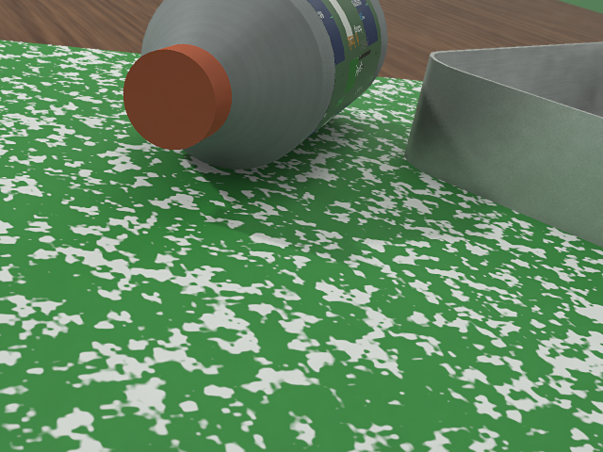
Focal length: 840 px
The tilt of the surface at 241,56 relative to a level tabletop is 52 degrees.
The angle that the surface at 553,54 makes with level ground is 90 degrees.
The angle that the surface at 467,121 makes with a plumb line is 0 degrees.
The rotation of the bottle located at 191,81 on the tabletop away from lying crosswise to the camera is 73 degrees.
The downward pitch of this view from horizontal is 22 degrees.
